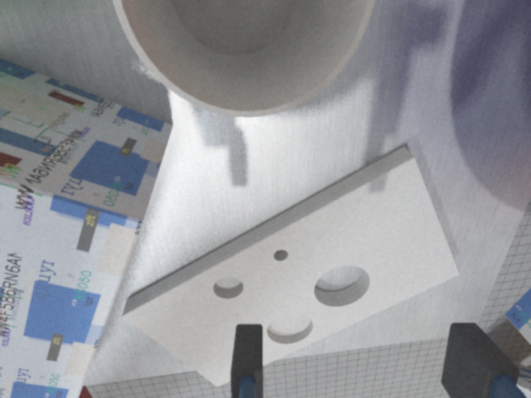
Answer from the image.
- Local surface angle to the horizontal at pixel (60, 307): 0 degrees
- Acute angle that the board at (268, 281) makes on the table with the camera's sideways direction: 31 degrees
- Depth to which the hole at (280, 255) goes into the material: 0.3 inches
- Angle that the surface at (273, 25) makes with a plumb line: 90 degrees
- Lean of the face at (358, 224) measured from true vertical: 90 degrees
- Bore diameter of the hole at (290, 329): 1.3 inches
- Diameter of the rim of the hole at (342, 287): 1.5 inches
